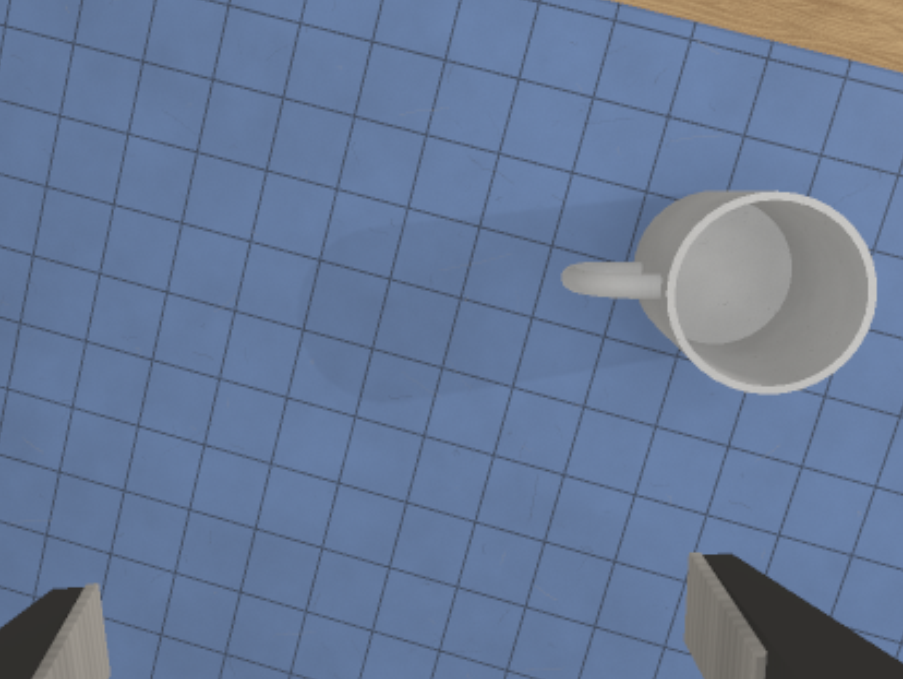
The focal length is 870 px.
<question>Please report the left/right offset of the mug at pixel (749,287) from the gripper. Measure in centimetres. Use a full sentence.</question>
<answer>Seen from the wrist camera, the mug at pixel (749,287) is offset from the fingertips by 16.9 centimetres right.</answer>
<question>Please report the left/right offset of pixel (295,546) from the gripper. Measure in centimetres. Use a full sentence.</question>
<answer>Seen from the wrist camera, pixel (295,546) is offset from the fingertips by 5.0 centimetres left.</answer>
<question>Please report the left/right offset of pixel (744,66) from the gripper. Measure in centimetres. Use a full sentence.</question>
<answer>Seen from the wrist camera, pixel (744,66) is offset from the fingertips by 16.5 centimetres right.</answer>
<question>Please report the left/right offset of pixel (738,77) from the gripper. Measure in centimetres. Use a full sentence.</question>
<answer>Seen from the wrist camera, pixel (738,77) is offset from the fingertips by 16.2 centimetres right.</answer>
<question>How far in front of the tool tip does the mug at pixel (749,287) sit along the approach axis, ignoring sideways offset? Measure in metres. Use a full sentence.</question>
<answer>The mug at pixel (749,287) lies ahead of the gripper tips, along the gripper axis, by 0.259 metres.</answer>
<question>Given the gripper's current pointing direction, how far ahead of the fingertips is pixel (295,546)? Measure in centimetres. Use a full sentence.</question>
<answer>Along the gripper's pointing direction, pixel (295,546) lies ahead of the fingertips by 27.9 centimetres.</answer>
